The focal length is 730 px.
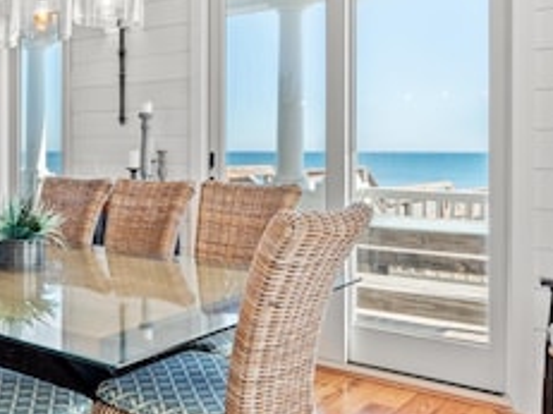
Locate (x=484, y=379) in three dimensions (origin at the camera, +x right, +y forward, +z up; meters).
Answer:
(0.88, 3.46, -0.74)

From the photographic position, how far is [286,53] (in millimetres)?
3797

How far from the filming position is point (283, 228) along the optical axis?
1.56 m

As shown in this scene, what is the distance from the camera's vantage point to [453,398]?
11.4 ft

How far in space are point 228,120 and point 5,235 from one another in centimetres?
174

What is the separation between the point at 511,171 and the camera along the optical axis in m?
3.26

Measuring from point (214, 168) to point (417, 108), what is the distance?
1.14m

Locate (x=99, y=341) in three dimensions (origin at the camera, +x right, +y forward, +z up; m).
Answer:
(-0.41, 1.65, -0.31)

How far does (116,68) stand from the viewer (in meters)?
4.36

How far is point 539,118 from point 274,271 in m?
1.94

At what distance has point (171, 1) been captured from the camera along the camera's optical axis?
4.09 meters

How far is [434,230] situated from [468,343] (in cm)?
51

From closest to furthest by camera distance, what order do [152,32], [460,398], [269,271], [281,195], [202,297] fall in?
[269,271], [202,297], [281,195], [460,398], [152,32]

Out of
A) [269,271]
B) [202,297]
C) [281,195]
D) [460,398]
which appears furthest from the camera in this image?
[460,398]

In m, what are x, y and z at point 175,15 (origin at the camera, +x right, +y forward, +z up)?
(-0.58, 4.07, 1.10)

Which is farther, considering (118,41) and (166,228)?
(118,41)

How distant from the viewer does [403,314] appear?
12.0ft

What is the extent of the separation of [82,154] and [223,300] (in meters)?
2.77

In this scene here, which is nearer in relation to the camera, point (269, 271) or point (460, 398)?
point (269, 271)

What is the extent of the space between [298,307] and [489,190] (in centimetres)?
190

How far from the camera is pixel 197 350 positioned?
2.31 meters

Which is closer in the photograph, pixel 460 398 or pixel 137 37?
pixel 460 398

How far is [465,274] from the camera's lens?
3.49 m
